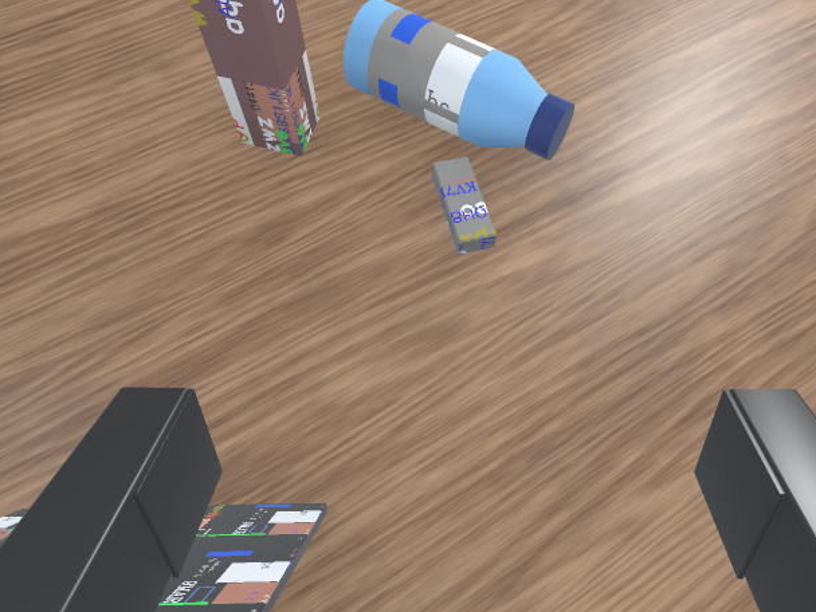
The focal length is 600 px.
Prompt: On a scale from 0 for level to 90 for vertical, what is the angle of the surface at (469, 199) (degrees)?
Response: 0

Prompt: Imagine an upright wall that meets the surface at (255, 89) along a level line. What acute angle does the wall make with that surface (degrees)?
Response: 0

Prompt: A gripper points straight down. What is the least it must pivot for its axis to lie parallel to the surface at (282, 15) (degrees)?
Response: 0

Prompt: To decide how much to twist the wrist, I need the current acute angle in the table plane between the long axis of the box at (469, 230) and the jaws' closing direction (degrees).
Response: 74

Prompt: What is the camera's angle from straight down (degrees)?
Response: 30

